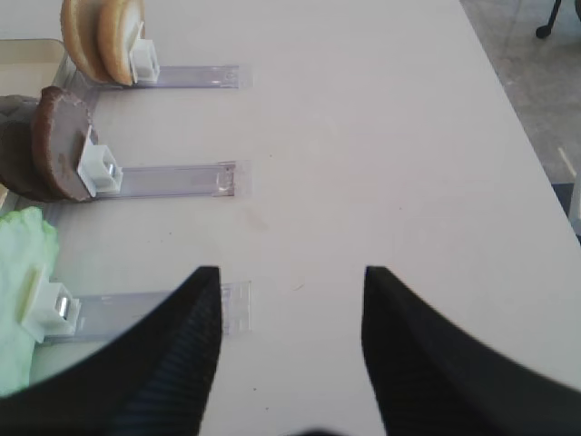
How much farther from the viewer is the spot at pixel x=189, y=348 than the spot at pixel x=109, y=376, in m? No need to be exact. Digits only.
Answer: 0.02
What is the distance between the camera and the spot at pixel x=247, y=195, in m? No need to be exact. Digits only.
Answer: 0.40
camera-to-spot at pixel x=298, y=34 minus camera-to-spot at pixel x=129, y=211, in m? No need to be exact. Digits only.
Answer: 0.16
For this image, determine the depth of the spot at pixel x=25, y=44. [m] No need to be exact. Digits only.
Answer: 0.49
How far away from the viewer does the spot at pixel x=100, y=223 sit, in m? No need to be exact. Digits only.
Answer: 0.38
